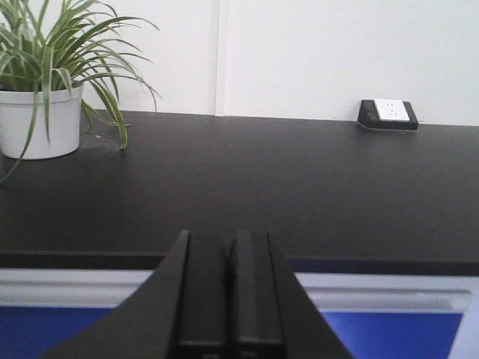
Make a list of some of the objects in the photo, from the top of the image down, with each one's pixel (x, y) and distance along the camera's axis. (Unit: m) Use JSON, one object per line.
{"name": "potted spider plant", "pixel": [43, 74], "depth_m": 0.598}
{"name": "black power outlet box", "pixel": [368, 115], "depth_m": 1.082}

